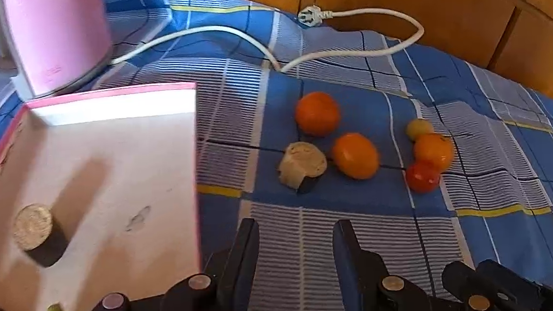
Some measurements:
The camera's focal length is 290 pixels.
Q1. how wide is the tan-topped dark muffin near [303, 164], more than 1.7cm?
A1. Yep

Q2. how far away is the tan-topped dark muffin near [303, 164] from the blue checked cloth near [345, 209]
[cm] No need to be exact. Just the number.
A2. 5

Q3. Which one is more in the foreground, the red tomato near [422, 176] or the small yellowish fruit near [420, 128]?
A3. red tomato

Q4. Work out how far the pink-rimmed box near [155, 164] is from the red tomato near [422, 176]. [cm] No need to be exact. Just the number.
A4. 21

